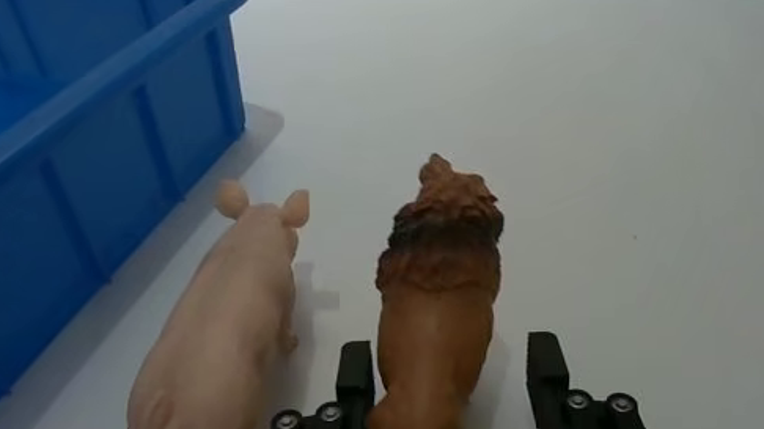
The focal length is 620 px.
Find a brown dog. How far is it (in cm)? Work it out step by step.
Position in the image: (436, 280)
Opposite edges: (379, 322), (492, 329)
Apparent size = sqrt((492 - 379)**2 + (329 - 322)**2) = 113 px
Real size ~ 2.9 cm
Depth = focal length * real size / apparent size = 620 * 2.9 / 113 = 15.9 cm
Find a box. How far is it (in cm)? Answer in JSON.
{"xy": [91, 161], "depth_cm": 20.6}
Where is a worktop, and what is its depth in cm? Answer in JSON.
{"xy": [734, 139], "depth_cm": 32.3}
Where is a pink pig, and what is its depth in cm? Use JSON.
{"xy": [233, 313], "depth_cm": 17.2}
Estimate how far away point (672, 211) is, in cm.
27.8
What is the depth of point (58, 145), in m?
0.19
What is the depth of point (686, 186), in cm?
29.2
